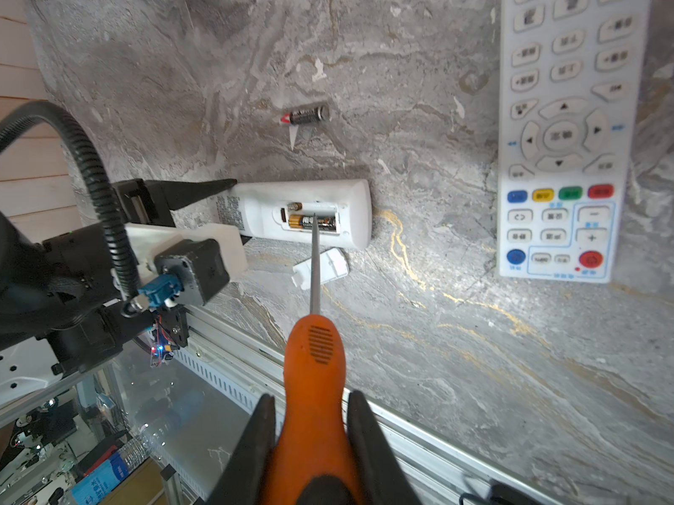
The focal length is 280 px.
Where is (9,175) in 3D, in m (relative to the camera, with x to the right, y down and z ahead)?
(-0.632, -0.140, 0.476)

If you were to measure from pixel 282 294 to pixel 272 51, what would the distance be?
21.0 centimetres

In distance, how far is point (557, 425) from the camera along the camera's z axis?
0.207 metres

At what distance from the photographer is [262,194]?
0.800ft

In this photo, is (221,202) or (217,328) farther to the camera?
(217,328)

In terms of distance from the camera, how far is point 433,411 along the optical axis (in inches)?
9.87

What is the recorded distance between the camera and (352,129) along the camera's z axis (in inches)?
8.29

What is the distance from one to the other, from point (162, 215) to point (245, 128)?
0.110 m

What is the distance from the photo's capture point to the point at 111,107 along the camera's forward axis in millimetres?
357

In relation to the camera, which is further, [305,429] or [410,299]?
[410,299]

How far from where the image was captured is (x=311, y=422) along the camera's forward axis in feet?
0.226

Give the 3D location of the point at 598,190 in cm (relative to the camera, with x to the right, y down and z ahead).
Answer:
(12.1, -2.7, 14.6)

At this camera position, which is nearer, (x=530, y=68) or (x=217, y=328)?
(x=530, y=68)

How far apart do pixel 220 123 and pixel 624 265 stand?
1.030 feet

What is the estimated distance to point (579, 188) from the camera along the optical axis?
14.9cm

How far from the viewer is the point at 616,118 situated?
136mm

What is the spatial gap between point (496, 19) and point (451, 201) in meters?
0.092
